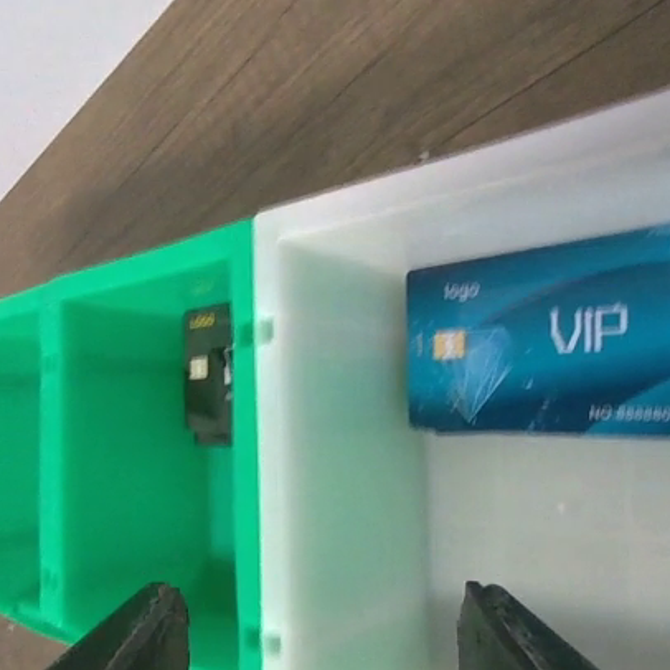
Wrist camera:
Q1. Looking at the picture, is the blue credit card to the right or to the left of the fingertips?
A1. Right.

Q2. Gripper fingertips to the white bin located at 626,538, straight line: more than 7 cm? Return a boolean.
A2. True

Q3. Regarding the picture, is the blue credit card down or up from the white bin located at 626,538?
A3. Up.

